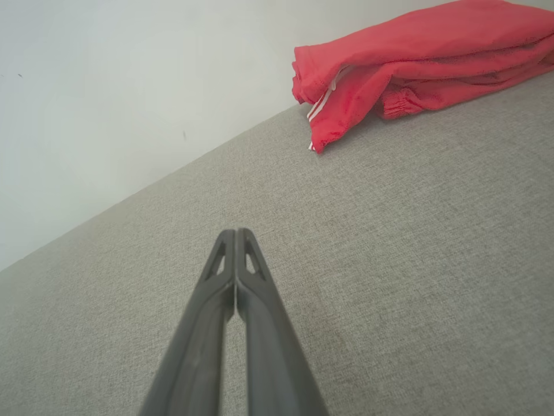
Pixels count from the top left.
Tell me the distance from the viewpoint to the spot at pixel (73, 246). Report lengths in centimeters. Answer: 38.2 cm.
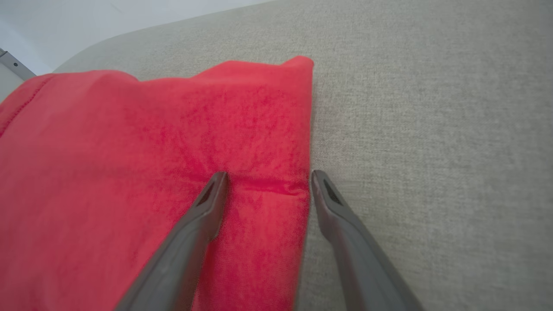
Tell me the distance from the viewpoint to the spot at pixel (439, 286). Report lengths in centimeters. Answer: 6.7 cm.
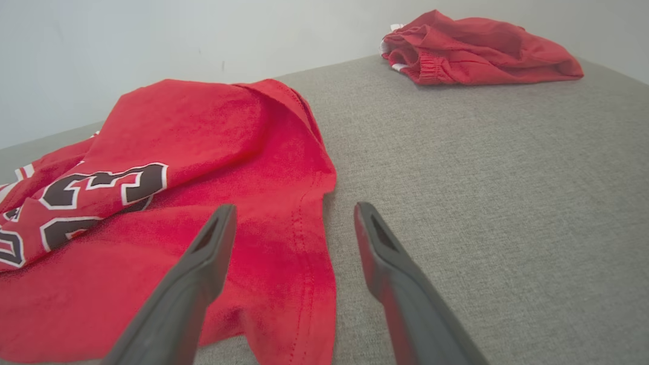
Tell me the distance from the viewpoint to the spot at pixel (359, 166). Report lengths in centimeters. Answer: 22.4 cm.
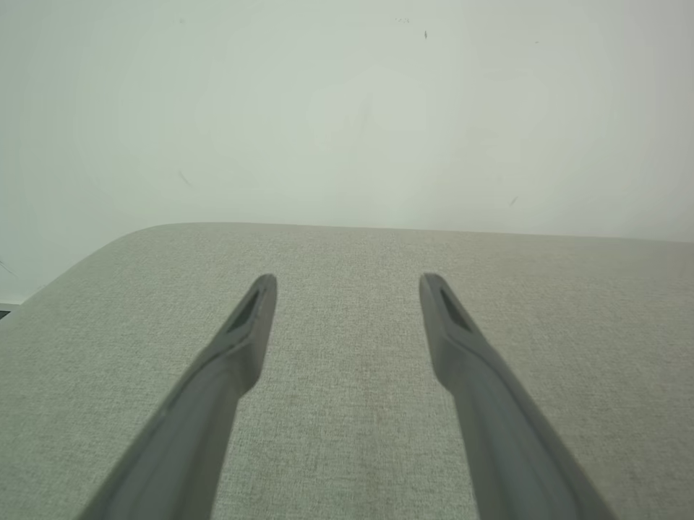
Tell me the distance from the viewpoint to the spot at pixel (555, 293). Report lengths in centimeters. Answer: 33.0 cm.
